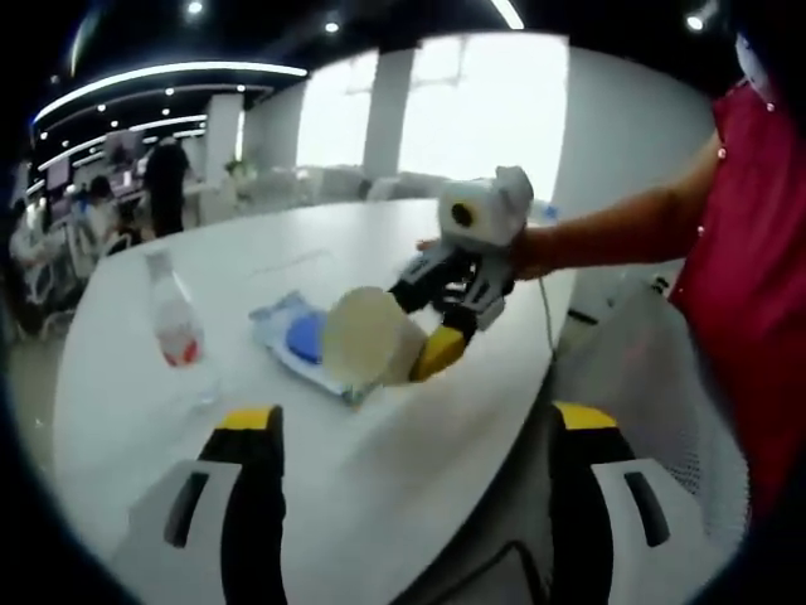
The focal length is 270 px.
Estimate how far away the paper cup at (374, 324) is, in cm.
18.1
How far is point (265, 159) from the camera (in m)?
4.652
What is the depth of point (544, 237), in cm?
27.2
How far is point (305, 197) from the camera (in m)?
2.452
